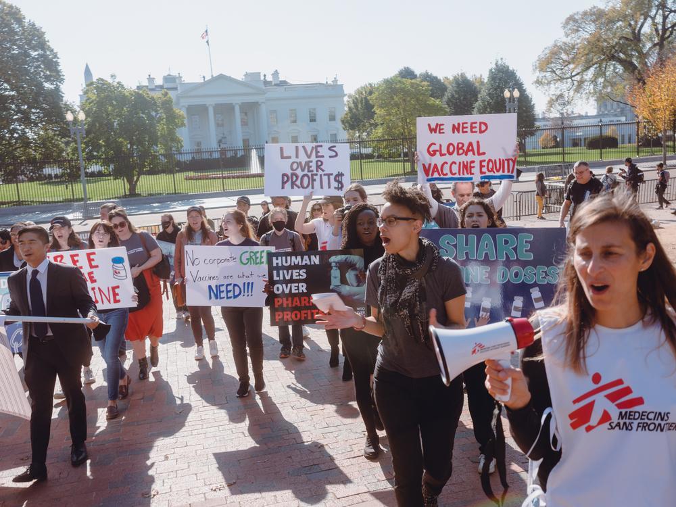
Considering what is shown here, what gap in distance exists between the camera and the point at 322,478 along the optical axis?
175 inches

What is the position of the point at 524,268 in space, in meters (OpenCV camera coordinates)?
(1.76, 0.14, 5.66)

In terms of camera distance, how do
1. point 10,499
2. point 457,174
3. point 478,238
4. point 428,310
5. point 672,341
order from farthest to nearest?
point 457,174 → point 478,238 → point 10,499 → point 428,310 → point 672,341

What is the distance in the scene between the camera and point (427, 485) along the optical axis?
346cm

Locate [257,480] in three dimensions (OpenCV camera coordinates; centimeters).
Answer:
(-60, 169, 447)

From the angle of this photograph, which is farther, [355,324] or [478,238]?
[478,238]

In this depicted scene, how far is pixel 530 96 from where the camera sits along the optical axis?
55.7 metres

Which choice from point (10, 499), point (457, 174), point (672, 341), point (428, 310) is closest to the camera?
point (672, 341)

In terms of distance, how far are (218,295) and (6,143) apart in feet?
122

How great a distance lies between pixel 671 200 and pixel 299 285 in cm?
1965

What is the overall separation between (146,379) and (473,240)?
4084 mm

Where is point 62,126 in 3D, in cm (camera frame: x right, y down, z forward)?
(-1828, -846, 3988)

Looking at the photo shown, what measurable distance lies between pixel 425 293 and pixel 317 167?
4710 millimetres

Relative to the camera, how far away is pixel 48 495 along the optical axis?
4438 millimetres

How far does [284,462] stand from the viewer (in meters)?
4.73

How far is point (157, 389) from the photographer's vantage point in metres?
6.70

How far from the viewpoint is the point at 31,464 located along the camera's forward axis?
462 centimetres

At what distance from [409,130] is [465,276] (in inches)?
1635

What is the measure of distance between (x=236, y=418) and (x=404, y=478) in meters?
2.83

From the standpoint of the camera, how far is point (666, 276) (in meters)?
2.02

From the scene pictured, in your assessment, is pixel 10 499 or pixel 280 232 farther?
pixel 280 232

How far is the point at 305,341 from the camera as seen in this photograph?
8.35 m

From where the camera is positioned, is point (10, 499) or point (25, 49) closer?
point (10, 499)
